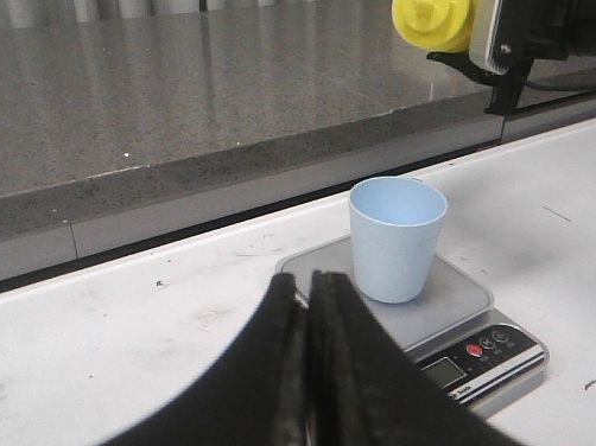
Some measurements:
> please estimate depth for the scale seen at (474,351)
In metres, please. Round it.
0.45 metres
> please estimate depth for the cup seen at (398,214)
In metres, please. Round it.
0.48 metres
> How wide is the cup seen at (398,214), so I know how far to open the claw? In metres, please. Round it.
0.06 metres
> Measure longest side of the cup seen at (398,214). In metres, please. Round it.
0.10 metres
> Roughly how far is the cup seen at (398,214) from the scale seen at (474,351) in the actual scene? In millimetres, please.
121 millimetres
